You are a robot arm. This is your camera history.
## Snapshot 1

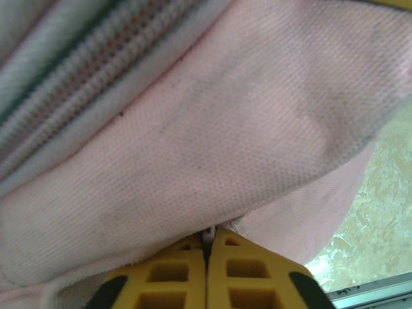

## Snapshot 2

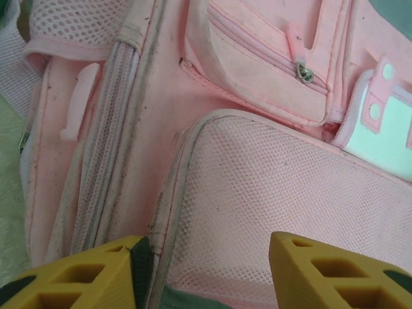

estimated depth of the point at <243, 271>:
0.112 meters
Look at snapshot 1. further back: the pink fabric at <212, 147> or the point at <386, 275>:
the point at <386, 275>
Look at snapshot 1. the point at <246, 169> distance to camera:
0.055 meters
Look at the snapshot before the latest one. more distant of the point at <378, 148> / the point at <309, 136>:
the point at <378, 148>
